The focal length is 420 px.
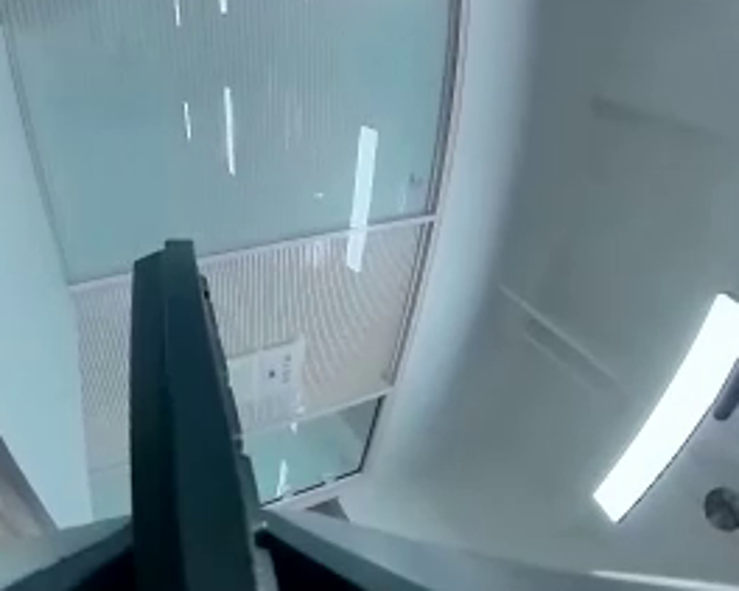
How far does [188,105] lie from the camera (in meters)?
1.194

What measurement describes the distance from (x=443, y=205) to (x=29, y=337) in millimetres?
1839

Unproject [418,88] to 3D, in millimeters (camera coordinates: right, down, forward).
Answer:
(230, -831, 1693)

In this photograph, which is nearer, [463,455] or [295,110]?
[295,110]

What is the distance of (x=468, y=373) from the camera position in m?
3.038

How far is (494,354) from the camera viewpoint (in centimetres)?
285.2

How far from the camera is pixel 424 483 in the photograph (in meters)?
3.491

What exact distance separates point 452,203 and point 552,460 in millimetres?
1791

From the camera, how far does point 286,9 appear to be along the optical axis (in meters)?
1.241

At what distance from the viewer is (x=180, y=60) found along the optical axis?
1.114 m

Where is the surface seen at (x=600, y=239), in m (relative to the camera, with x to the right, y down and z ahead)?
(1.226, -0.290, 2.273)

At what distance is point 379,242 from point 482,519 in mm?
2434

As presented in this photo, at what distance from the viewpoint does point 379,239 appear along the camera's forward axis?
1.966 meters

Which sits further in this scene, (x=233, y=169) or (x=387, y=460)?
(x=387, y=460)

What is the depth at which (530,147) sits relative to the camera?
2268 millimetres

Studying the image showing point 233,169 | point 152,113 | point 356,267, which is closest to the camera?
point 152,113

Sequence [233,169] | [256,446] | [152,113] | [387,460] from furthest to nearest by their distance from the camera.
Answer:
[387,460] > [256,446] > [233,169] > [152,113]

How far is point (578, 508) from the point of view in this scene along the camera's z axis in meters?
2.646

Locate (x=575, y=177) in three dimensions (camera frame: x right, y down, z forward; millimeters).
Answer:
(1156, -635, 2377)

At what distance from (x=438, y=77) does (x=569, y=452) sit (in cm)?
227.0

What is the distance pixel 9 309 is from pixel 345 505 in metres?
3.098

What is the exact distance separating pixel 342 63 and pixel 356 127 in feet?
0.825

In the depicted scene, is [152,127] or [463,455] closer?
[152,127]
